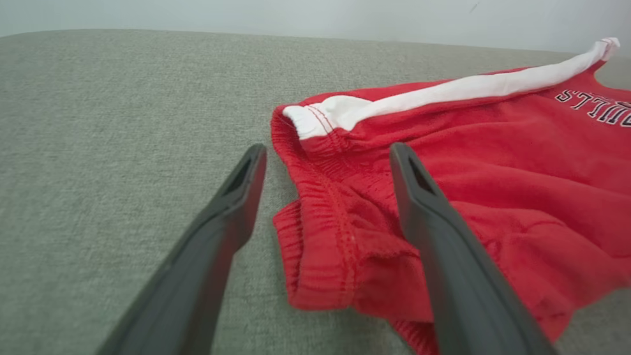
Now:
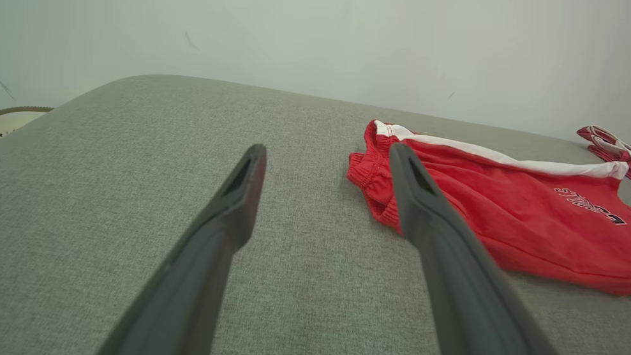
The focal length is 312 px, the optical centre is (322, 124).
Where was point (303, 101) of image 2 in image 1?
[269, 51]
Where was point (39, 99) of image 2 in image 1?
out of view
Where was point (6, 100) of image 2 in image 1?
out of view
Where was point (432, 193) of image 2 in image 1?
on the gripper
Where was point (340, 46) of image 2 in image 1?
out of view
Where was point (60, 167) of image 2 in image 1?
out of view
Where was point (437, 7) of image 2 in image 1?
out of view
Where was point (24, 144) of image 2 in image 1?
out of view
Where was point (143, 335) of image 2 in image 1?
on the gripper
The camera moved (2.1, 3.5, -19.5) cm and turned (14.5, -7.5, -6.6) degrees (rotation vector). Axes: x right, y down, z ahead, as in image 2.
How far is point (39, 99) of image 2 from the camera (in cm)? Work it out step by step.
In image 1: out of view, so can't triangulate
Depth ≈ 66.2 cm
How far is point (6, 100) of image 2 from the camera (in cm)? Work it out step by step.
In image 1: out of view, so can't triangulate
Depth ≈ 66.4 cm
